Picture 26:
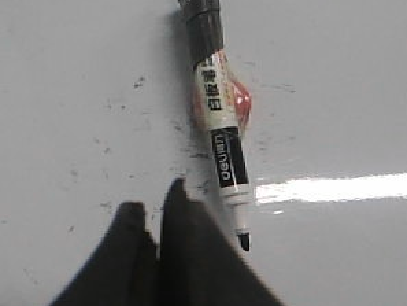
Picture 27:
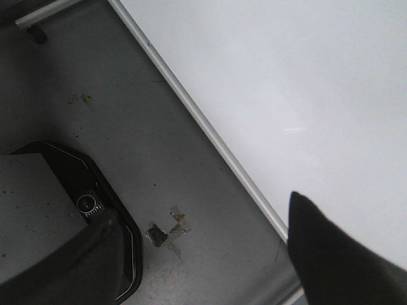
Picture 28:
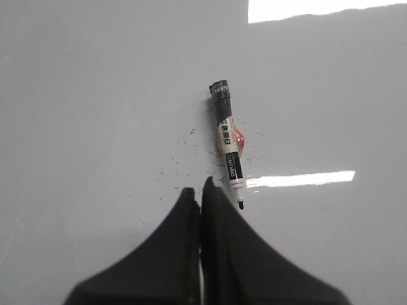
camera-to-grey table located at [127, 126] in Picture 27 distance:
43.4 in
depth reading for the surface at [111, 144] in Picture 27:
42.5 in
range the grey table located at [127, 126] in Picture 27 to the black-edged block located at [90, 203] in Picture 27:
13.1 in
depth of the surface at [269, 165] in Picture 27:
15.2 in
